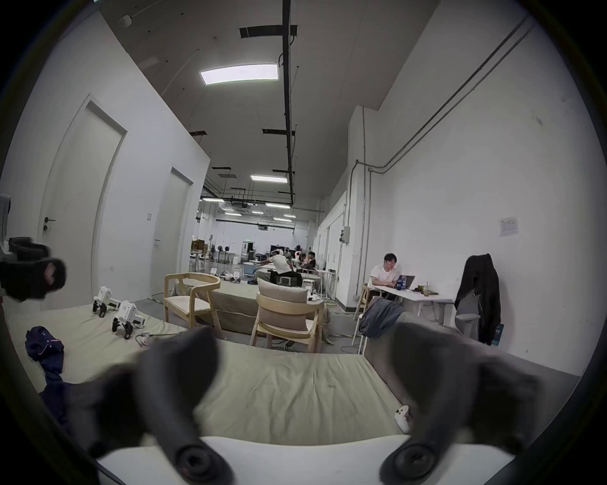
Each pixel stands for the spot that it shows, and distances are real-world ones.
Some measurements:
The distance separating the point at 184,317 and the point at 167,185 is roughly 8 ft.
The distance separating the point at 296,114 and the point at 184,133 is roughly 12 ft.
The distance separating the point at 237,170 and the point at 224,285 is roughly 26 ft.
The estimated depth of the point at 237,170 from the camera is 28 ft.
